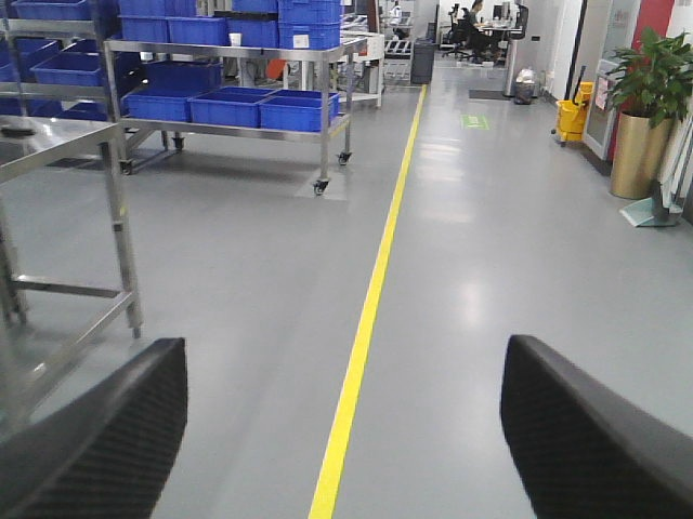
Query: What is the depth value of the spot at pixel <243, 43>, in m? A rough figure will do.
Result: 3.33 m
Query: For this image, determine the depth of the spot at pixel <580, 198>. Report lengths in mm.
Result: 3503 mm
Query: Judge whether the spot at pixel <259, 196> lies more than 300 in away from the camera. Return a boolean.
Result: False
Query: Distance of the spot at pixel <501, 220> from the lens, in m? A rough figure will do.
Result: 3.12 m
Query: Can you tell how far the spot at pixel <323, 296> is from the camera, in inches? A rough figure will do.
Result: 89 in
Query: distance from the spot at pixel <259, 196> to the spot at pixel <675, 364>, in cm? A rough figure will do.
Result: 236 cm
